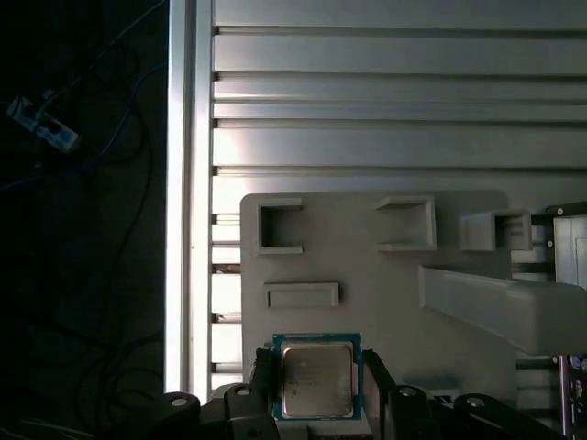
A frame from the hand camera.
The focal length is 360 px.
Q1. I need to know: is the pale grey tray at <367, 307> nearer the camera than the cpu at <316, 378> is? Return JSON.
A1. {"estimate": false}

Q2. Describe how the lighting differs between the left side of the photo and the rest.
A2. The left side is very dark, while the ribbed surface beside it is bright with strong glare.

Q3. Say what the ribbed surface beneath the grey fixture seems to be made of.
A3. Silvery metal, probably aluminium

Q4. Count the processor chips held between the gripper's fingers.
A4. One

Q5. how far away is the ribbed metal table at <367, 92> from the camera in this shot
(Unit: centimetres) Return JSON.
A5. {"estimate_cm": 30.4}

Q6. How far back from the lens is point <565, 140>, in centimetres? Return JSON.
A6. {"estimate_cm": 30.3}

